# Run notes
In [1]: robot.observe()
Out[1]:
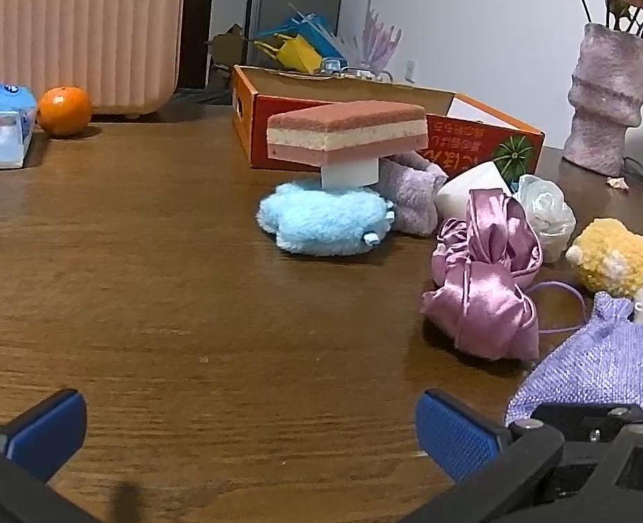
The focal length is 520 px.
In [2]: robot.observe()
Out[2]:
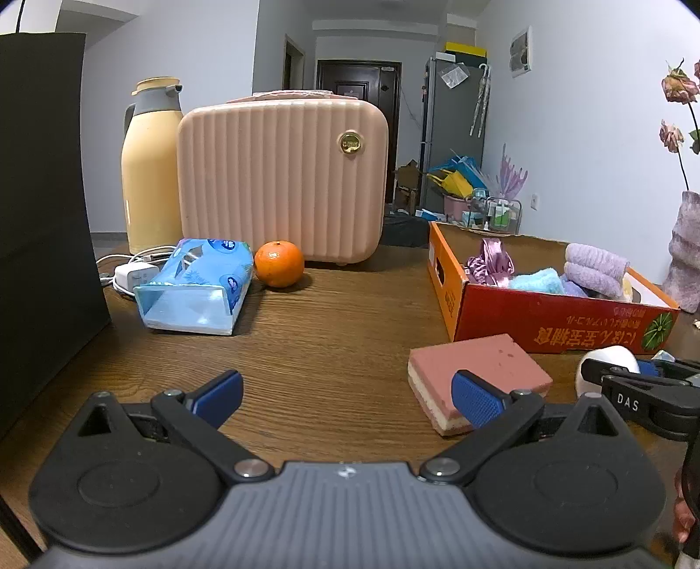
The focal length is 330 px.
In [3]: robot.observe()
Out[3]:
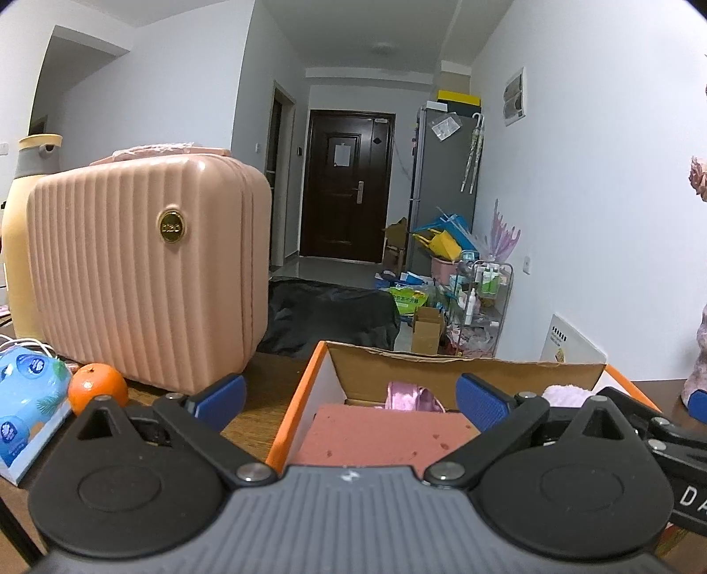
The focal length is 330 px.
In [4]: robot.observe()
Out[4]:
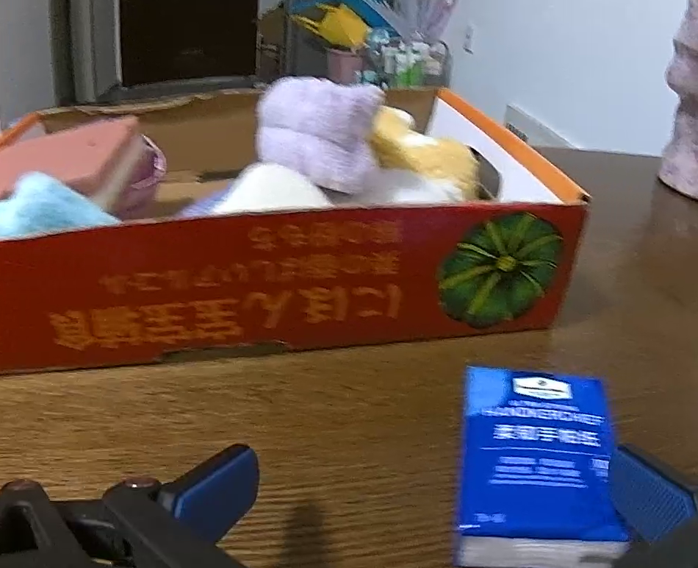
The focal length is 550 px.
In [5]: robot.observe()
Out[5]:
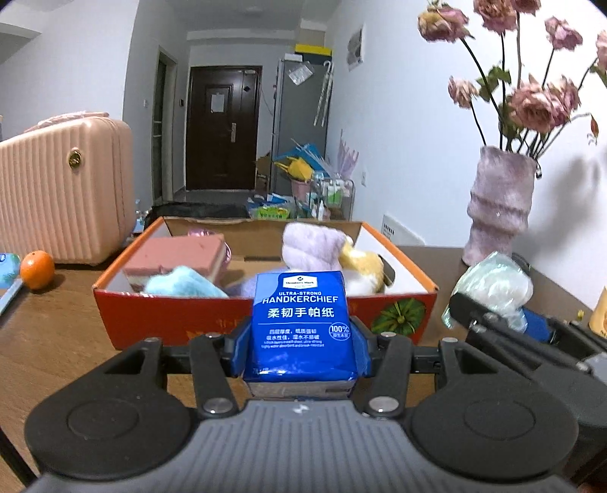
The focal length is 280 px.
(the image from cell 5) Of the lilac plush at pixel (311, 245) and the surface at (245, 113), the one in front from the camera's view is the lilac plush at pixel (311, 245).
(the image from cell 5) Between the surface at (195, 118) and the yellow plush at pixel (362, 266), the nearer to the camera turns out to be the yellow plush at pixel (362, 266).
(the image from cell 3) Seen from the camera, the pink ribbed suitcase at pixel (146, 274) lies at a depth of 253 millimeters.
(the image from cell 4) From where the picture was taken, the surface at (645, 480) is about 107 millimeters away.
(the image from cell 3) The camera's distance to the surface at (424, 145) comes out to 2574 millimeters.
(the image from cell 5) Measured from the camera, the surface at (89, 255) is 356 millimeters away.
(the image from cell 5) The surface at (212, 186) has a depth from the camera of 4604 millimeters.
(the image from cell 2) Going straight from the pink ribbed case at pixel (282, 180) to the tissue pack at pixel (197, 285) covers 202 millimeters.
